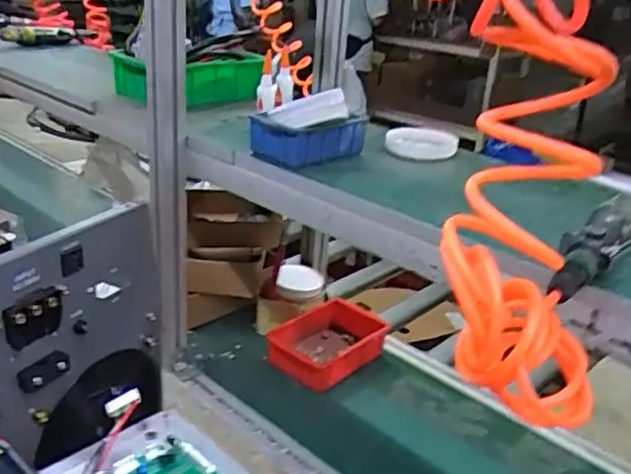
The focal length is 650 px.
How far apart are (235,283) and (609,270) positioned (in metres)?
0.663

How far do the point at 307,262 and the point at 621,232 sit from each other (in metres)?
0.702

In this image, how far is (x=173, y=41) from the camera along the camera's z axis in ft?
2.922

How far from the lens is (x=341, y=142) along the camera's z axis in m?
0.837

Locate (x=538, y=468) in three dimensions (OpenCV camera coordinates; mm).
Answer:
(317, 328, 928)

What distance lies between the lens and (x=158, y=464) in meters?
0.520

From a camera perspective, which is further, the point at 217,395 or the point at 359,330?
the point at 359,330

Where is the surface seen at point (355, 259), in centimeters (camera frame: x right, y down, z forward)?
(9.7, 5.4, 157.4)

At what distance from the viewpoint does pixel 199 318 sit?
1.168 m

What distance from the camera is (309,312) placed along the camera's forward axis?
3.766 ft

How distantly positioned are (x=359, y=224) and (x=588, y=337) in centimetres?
26.5

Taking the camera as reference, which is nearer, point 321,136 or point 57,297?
point 57,297

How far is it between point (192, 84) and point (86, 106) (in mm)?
175

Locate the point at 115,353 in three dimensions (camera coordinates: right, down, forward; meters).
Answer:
(-0.230, 0.133, 0.740)

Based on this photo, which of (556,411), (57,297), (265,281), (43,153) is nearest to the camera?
(556,411)

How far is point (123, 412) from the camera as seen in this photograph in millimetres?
585

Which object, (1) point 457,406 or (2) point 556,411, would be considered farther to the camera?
(1) point 457,406

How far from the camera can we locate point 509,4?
0.424 m

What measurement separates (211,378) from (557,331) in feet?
2.195

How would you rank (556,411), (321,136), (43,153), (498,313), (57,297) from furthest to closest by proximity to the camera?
1. (43,153)
2. (321,136)
3. (57,297)
4. (556,411)
5. (498,313)

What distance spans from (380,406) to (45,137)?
1.483 metres

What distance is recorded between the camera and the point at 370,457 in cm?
88.3

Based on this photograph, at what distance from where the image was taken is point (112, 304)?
2.362 ft
